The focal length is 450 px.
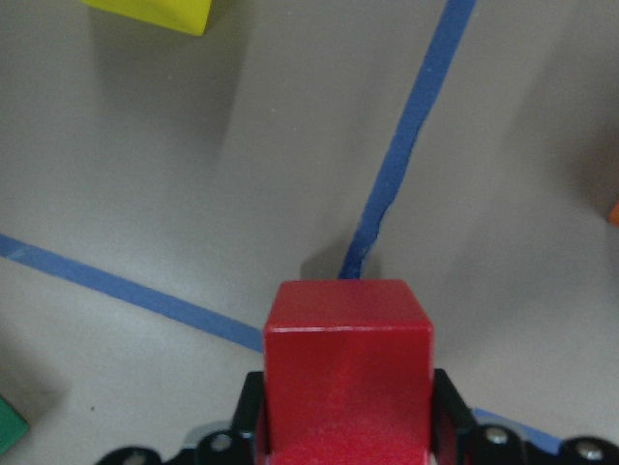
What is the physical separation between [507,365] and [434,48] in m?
0.13

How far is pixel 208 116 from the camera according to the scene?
176 millimetres

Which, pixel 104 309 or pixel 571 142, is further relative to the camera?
pixel 104 309

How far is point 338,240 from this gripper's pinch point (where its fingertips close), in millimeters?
60

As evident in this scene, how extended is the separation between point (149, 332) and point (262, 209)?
0.07 m

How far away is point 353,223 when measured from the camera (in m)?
0.18

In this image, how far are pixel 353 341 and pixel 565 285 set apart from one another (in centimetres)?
10.3

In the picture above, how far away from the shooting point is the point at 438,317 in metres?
0.18

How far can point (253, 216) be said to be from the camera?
0.597ft

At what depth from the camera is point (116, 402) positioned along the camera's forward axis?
0.667ft

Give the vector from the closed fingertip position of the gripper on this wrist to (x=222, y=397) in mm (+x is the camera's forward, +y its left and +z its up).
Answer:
(39, 52, -15)

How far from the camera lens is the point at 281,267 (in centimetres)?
18.5

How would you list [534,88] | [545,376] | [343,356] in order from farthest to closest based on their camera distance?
[545,376], [534,88], [343,356]

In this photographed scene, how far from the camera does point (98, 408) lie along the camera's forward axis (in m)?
0.20

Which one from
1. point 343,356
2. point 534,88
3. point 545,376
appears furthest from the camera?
point 545,376

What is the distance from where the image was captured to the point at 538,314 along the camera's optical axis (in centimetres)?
18.1

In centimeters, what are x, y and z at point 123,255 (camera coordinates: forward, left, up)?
(18.9, 8.1, -1.1)

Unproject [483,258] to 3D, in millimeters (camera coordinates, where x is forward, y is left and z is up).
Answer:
(178, -67, -11)

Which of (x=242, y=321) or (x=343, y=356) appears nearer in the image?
(x=343, y=356)

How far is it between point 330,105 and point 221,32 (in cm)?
4.9

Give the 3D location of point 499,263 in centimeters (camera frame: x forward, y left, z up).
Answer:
(17.8, -7.3, -1.3)

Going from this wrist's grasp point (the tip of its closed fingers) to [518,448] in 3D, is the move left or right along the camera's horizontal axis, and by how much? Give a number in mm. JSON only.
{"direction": "right", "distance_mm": 37}

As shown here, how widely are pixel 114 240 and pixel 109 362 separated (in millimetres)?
56

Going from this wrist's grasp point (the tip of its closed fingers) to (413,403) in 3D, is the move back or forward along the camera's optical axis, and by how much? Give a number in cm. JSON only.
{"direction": "back", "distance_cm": 3.1}

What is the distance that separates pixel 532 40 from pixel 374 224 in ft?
0.29

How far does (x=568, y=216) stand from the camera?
0.17 m

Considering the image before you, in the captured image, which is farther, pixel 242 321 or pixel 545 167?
pixel 242 321
